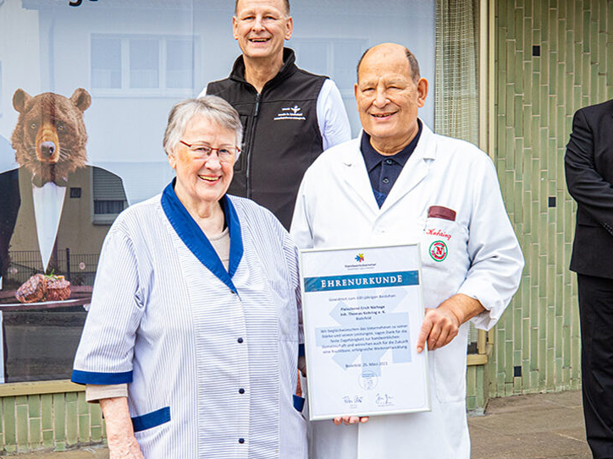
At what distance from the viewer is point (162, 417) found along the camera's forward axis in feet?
9.64

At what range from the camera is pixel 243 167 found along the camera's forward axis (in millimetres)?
4433

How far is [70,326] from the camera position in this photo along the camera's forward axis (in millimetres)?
6245

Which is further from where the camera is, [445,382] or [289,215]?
[289,215]

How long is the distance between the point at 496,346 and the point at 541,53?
198 centimetres

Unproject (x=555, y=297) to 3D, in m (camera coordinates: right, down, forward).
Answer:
(1.68, 0.47, 7.71)

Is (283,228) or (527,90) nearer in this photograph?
(283,228)

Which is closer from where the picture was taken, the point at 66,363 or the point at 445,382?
the point at 445,382

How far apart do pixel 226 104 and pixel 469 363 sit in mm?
4355

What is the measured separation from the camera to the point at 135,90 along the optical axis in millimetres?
6364

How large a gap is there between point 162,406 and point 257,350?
0.97ft

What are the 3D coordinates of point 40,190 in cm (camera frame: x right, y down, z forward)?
(-150, -22, 616)

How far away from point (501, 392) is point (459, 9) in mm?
2555

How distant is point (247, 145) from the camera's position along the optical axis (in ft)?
14.5

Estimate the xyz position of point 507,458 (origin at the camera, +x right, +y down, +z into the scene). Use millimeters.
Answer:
(1085, 1244, 6121)

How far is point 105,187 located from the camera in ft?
20.7

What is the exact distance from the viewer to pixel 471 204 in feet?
11.5

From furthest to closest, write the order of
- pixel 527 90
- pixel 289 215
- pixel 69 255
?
1. pixel 527 90
2. pixel 69 255
3. pixel 289 215

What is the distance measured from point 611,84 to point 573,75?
33 cm

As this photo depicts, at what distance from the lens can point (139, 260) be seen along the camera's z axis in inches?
116

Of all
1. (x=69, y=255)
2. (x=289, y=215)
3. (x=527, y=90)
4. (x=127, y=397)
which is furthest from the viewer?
(x=527, y=90)

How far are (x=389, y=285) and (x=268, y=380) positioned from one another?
1.52 ft

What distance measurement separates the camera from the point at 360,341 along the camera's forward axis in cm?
319
